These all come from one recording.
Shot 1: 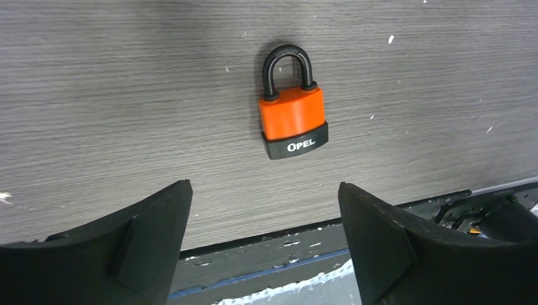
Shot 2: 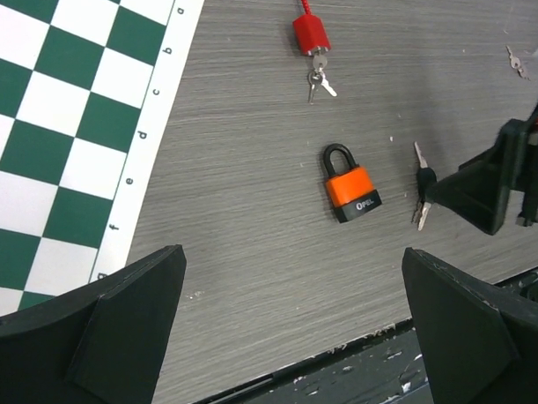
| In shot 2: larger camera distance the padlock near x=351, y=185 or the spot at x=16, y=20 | padlock near x=351, y=185 |
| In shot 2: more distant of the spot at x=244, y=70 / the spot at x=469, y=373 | spot at x=244, y=70 |
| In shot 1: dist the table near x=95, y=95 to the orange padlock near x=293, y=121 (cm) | 11.7 |
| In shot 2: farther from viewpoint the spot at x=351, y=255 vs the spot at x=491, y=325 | spot at x=351, y=255 |
